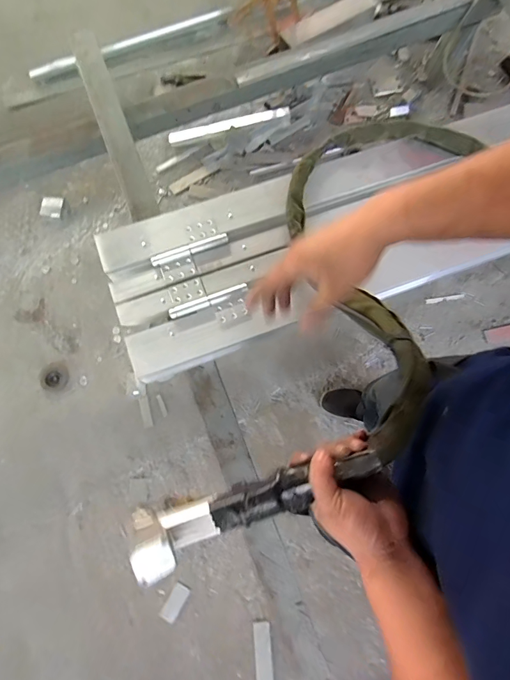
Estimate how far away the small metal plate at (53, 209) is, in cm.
156.8
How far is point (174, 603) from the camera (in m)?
1.215
